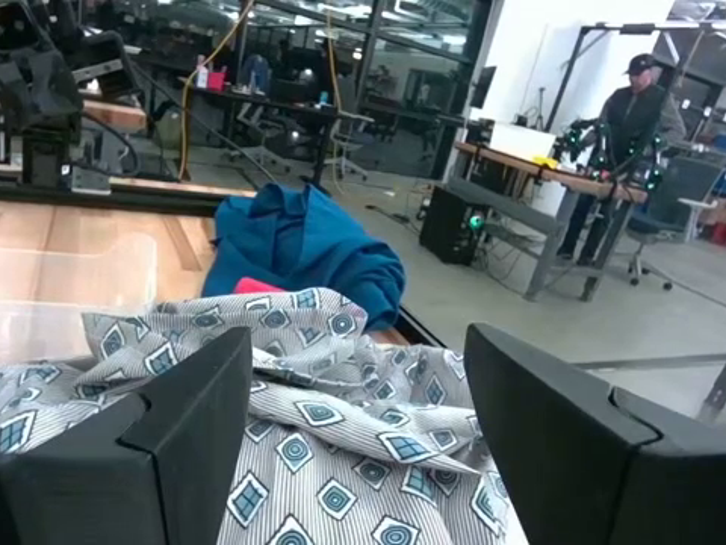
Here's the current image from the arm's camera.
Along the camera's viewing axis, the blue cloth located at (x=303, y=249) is 0.5 meters out.
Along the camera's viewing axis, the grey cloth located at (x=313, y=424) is 0.3 meters out.
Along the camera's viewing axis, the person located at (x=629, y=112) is 3.0 meters out.
